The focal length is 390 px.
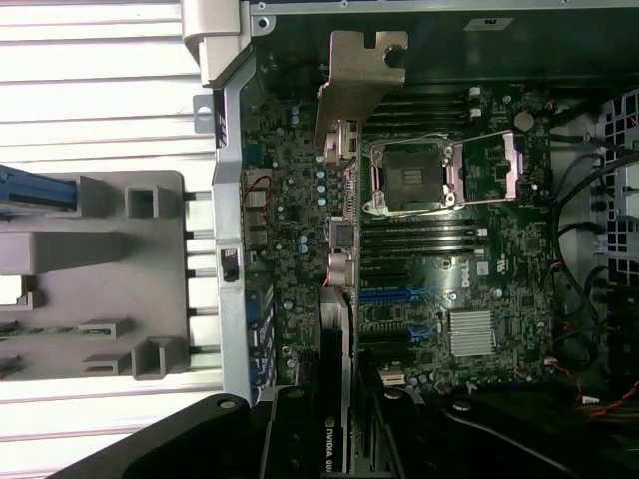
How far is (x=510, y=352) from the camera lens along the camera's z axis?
0.397m

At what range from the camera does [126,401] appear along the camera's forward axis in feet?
1.327

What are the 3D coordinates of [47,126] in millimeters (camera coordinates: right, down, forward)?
(-276, -120, 396)

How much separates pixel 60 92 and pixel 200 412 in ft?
1.406

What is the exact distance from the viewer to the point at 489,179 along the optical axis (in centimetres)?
39.1

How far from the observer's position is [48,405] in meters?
0.402

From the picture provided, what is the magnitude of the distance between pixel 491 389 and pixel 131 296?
37.6 centimetres

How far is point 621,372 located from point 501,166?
0.707 ft

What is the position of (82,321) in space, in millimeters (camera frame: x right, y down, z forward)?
(-239, 79, 395)

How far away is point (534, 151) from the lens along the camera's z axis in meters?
0.392

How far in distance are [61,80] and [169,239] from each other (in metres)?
0.196

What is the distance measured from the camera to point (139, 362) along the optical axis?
0.363m

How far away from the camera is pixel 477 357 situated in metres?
0.396

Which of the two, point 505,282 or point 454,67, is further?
point 505,282

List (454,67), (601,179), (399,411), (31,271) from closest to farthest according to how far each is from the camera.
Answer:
(399,411) → (31,271) → (454,67) → (601,179)

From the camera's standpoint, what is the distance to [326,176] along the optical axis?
385 millimetres

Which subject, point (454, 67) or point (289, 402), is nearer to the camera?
point (289, 402)

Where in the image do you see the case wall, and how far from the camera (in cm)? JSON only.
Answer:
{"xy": [232, 298], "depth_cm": 23.7}
